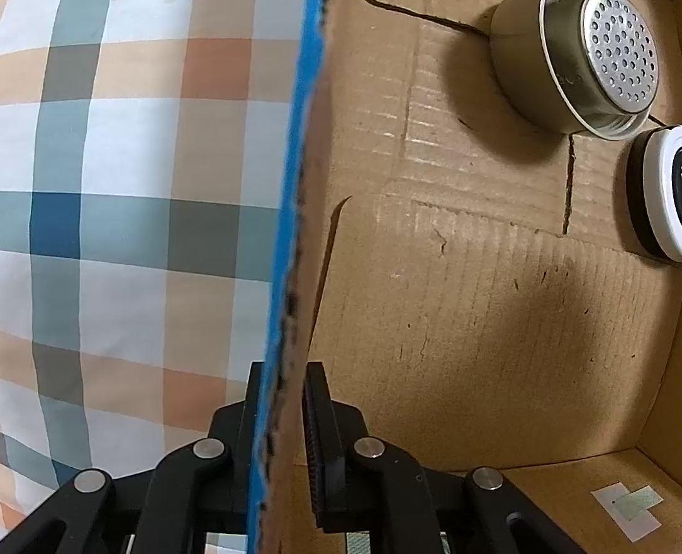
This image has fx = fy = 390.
How far is the cardboard box at column 501, row 283 located from the spot at column 521, row 470 in mm? Digits only.
Answer:
113
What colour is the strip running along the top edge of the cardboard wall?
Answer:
The strip is bright blue.
closer to camera: the spot at column 78, row 354 or the spot at column 521, row 470?
Answer:
spot at column 78, row 354
Please report the distance between the lens and the cardboard box at column 501, row 283. [mm] Digits only.
Answer:
168
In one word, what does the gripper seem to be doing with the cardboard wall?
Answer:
Grasping
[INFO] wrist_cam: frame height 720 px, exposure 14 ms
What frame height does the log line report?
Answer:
720 px
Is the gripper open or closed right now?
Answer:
It is slightly open, with its fingers on either side of the cardboard wall.
Length of the straight line joining the spot at column 104, row 469 and the spot at column 130, row 160 in mm? Digits only.
Answer:
165
